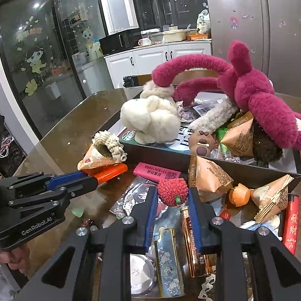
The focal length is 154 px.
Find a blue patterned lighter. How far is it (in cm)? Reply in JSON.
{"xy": [168, 260], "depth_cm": 12.1}
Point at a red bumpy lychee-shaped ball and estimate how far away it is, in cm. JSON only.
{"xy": [172, 192], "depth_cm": 11.2}
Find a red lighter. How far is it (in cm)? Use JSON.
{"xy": [291, 225], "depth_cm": 11.7}
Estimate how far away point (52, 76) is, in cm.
111.4
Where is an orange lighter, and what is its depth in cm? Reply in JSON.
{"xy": [111, 172], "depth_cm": 19.4}
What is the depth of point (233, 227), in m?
0.070
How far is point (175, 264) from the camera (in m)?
0.117
